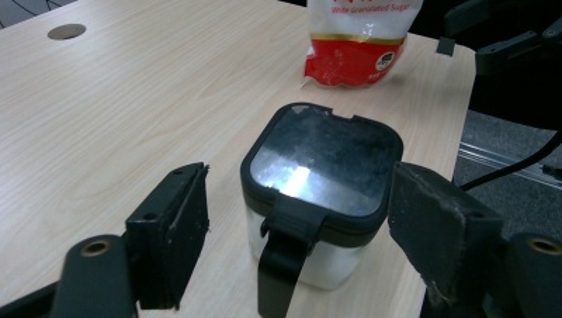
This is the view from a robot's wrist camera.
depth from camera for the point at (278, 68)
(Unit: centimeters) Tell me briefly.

The scene depth at the point at (278, 68) is 37.2 centimetres.

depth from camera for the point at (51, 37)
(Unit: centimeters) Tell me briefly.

The scene depth at the point at (51, 37) is 40.7 centimetres.

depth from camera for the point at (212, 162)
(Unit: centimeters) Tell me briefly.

The scene depth at the point at (212, 162) is 26.8 centimetres.

